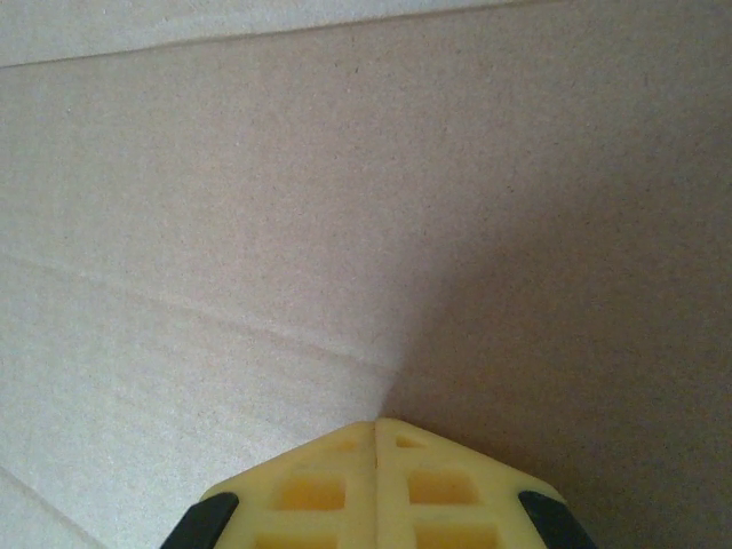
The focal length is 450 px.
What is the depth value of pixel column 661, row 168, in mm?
70 millimetres
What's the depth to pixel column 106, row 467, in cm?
15.0 centimetres
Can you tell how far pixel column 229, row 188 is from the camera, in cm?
11.6 centimetres
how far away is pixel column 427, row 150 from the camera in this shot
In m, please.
0.089 metres
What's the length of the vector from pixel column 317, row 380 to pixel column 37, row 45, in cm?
15.8 centimetres
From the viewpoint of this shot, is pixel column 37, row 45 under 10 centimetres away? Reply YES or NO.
NO
